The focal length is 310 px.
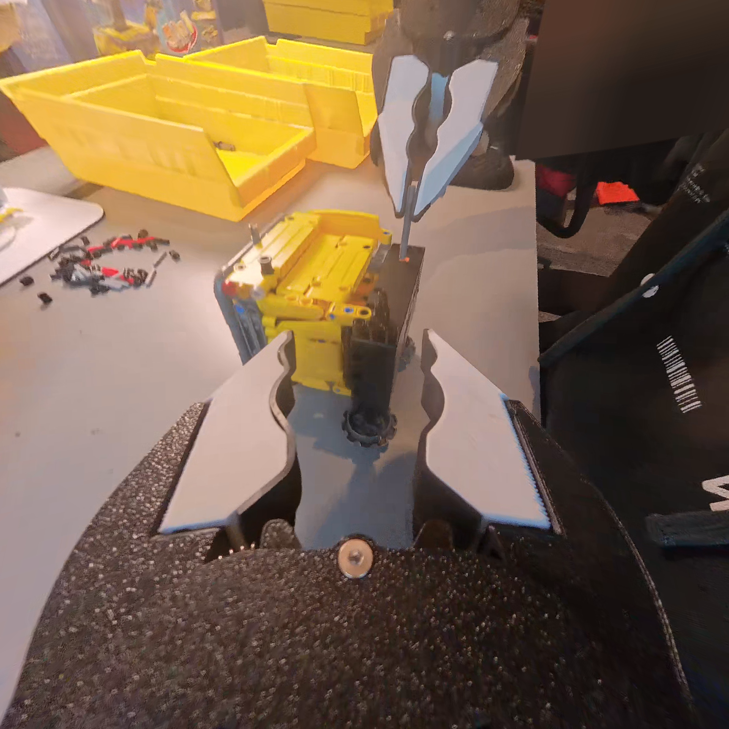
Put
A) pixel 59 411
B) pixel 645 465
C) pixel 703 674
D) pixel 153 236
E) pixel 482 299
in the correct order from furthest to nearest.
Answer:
1. pixel 153 236
2. pixel 482 299
3. pixel 59 411
4. pixel 645 465
5. pixel 703 674

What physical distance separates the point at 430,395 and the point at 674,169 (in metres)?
0.40

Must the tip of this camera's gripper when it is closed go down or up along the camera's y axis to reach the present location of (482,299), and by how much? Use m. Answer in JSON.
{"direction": "up", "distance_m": 0.056}

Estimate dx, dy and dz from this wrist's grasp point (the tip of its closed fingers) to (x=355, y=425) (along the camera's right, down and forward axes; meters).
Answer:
(-0.006, 0.056, 0.056)

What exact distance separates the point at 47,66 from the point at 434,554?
747 millimetres

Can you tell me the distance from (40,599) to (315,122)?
0.58m

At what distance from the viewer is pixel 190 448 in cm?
7.7

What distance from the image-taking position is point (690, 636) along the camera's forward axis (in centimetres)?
12.3

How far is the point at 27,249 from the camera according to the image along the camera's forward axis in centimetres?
33.0

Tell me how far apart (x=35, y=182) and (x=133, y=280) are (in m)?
0.29

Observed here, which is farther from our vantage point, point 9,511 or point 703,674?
point 9,511

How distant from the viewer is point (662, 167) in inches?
12.13

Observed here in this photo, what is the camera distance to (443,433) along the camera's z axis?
82 millimetres

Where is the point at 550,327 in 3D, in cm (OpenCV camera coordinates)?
(20.0, -4.0, 32.8)

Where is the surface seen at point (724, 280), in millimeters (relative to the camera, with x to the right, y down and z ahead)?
(189, -44, 161)

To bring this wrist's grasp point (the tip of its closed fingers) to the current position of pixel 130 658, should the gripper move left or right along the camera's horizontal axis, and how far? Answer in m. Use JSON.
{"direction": "left", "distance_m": 0.032}

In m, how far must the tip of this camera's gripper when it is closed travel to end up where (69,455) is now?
0.23

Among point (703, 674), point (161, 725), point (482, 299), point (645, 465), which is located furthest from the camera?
point (482, 299)

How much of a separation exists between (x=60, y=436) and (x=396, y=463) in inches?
9.45

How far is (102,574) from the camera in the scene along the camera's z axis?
53 mm

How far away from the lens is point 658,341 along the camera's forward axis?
181 millimetres

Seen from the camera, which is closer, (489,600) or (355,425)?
(489,600)

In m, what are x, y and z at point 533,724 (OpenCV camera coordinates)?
(0.020, 0.043, 0.037)

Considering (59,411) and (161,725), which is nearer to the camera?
(161,725)

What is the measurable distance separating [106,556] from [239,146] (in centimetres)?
61.9

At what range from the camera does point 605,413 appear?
185 mm

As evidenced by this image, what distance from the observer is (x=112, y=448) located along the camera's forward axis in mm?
215
